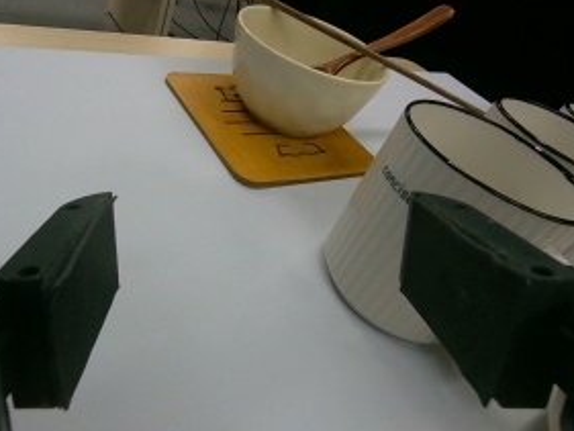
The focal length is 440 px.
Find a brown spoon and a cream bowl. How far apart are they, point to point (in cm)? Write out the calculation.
Brown spoon: pixel (440, 15), depth ≈ 35.7 cm
Cream bowl: pixel (305, 101), depth ≈ 30.0 cm
Offset across the image ≈ 14.6 cm
Depth offset = 35.7 - 30.0 = 5.7 cm
Total distance = sqrt(offset across the image^2 + depth offset^2) = sqrt(14.6^2 + 5.7^2) = 15.7 cm
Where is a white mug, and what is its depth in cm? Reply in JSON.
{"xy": [521, 180], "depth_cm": 22.3}
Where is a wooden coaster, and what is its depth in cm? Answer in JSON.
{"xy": [270, 160], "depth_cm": 30.8}
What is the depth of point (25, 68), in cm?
31.0
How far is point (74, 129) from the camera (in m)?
0.274
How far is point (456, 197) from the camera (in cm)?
17.3
